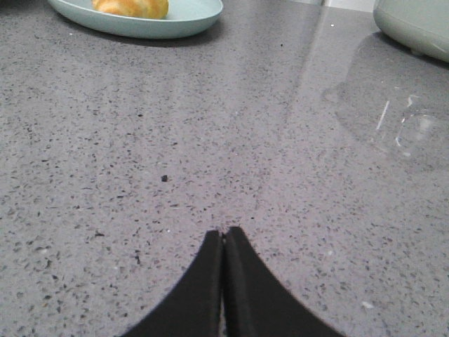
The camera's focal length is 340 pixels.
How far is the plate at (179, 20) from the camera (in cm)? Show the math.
Real span: about 15.0 cm
Edges: (69, 19), (217, 19)
Apparent span = 217 - 69 = 148 px
Depth = focal length * real span / apparent span = 340 * 15.0 / 148 = 34.5 cm
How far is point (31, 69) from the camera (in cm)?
26.8
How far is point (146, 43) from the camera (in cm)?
35.0
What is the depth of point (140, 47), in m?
0.340
